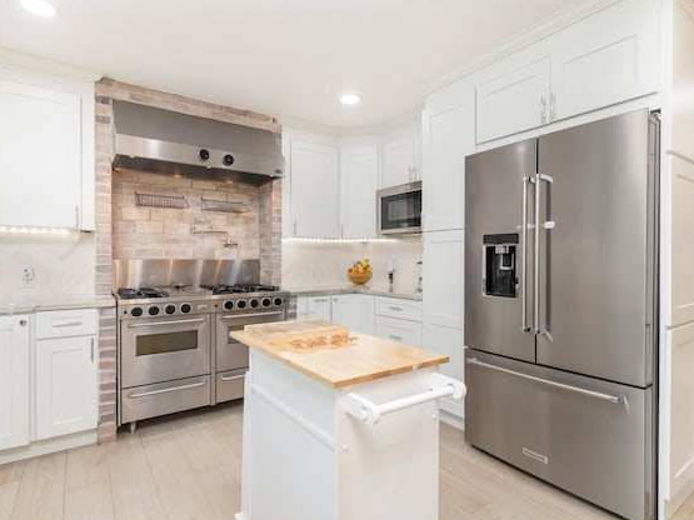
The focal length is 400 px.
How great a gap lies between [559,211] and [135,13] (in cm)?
262

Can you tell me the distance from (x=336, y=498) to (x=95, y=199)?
2808mm

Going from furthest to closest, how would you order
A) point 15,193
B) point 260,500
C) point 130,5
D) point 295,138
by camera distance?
point 295,138
point 15,193
point 130,5
point 260,500

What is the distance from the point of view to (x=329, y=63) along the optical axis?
9.46ft

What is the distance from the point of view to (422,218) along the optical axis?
3.47 meters

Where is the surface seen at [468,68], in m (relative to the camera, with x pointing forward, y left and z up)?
(2.88, -0.86, 1.36)

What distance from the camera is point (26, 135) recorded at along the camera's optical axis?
8.86 ft

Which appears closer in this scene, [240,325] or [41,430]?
[41,430]

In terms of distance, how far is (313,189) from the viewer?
13.8ft

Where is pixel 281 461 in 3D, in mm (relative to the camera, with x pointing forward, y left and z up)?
(1579, 260, -802)

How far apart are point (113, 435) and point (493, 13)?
145 inches

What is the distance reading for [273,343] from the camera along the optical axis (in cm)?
169

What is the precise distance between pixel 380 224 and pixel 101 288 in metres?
2.58

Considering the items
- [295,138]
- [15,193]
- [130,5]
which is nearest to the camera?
[130,5]

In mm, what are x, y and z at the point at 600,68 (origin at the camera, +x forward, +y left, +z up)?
(2184, -1348, 1022)

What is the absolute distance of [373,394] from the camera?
4.49 ft

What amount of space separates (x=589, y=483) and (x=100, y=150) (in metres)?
3.80

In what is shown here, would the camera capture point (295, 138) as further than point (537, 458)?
Yes

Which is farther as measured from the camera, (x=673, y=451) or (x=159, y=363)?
(x=159, y=363)

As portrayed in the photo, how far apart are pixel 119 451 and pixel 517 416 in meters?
2.58

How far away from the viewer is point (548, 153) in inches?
87.7

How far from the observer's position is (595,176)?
2.03 metres

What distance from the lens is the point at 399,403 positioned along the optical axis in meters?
1.26
